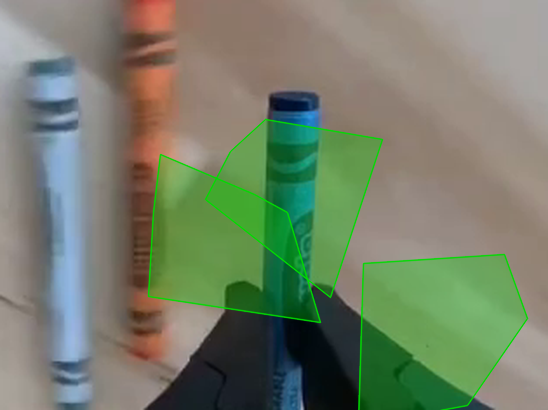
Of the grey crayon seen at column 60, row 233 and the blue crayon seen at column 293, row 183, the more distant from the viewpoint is the grey crayon.
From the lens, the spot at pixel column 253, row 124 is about 12.7 cm away.
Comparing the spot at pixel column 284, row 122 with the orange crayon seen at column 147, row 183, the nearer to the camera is the spot at pixel column 284, row 122.
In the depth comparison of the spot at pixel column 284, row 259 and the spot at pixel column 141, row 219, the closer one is the spot at pixel column 284, row 259.
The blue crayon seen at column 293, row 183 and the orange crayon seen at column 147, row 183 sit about 4.5 cm from each other.
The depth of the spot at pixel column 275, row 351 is 7.6 cm.
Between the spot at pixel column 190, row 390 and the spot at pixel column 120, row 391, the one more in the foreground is the spot at pixel column 190, row 390.
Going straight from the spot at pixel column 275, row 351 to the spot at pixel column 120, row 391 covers 8.4 cm.
